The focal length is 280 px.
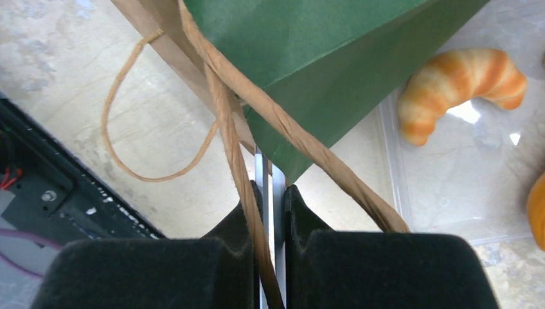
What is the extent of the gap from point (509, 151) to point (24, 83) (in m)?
0.547

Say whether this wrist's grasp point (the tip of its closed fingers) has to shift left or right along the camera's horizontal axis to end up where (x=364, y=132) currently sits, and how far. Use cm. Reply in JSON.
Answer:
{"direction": "right", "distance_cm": 9.6}

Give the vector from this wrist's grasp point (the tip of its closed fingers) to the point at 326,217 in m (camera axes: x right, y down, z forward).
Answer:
(0.060, 0.055, 0.183)

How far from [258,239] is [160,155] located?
0.284m

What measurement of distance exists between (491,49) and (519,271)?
26.7 cm

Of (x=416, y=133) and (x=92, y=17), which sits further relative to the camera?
(x=92, y=17)

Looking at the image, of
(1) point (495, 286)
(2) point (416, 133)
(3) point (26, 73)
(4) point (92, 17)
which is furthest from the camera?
(1) point (495, 286)

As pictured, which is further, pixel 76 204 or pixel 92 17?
pixel 76 204

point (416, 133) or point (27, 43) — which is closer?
point (416, 133)

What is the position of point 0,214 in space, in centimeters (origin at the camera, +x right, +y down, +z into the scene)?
(-36.3, 7.3, 35.8)

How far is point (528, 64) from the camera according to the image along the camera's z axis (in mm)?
270

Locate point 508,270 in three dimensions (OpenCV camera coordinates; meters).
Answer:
(0.279, 0.135, 0.331)

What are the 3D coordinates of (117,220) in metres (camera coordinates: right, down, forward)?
(-0.205, 0.080, 0.353)

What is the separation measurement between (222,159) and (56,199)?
0.219 metres

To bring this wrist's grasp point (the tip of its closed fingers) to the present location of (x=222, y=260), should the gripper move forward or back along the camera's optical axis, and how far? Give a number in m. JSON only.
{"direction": "back", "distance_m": 0.113}

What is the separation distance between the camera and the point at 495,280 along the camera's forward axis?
13.23 inches

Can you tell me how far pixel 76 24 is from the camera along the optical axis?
29.4 centimetres

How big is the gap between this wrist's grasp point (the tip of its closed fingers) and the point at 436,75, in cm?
19.5

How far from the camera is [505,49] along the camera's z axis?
26.8 centimetres

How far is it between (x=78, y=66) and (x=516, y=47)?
0.457 metres

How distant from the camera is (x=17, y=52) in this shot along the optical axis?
0.307 meters

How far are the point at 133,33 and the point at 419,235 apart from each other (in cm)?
34.1

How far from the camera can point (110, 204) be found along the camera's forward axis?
34.7cm

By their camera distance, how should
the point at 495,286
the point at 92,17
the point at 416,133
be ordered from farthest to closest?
the point at 495,286 > the point at 92,17 > the point at 416,133

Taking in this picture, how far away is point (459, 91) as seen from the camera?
243 mm

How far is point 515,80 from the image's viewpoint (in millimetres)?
246

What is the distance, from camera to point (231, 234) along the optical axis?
80 mm
